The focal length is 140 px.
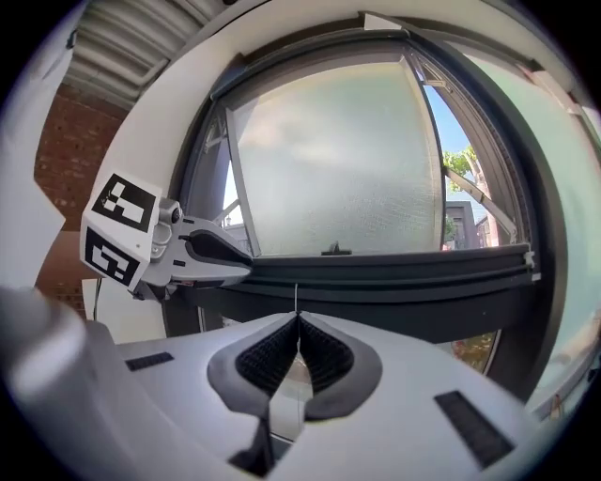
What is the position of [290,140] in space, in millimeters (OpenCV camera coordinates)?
(-38, -404, 490)

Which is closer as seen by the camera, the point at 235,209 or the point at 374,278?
the point at 374,278

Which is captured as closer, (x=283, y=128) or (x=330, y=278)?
(x=330, y=278)

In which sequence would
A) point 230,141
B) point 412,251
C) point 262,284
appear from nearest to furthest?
1. point 262,284
2. point 412,251
3. point 230,141

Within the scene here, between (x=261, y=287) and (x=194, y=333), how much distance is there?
0.43m

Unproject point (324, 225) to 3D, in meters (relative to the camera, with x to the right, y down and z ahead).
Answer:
(0.094, -0.064, 0.547)

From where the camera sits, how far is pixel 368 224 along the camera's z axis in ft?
1.60

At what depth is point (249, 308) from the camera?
0.787 ft

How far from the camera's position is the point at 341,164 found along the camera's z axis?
1.522 ft

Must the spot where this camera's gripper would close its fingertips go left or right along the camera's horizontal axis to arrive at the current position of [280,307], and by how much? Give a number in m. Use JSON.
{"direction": "left", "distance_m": 0.025}

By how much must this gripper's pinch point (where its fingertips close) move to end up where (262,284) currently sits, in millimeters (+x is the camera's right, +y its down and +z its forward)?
(-53, 14, 110)

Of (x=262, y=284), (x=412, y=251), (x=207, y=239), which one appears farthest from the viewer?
(x=412, y=251)

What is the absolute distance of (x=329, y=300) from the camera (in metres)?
0.17

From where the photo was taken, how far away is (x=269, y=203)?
23.63 inches

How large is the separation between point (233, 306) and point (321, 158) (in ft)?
1.77

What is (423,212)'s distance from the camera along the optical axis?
402 millimetres

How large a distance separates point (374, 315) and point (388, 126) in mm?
574

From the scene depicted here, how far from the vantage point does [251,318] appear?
23.8cm

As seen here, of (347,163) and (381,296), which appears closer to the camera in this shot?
(381,296)

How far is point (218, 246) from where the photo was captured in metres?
0.18

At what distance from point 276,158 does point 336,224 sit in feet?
1.20

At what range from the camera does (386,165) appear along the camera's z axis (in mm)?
410

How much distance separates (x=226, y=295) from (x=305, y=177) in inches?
18.71

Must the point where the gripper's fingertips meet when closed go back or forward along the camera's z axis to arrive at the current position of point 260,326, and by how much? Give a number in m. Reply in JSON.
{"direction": "back", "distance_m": 0.025}

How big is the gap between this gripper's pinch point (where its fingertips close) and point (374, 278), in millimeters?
113

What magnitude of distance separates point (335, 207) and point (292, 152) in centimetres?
27.6

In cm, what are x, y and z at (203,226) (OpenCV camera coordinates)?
(-13.3, -2.1, 17.2)
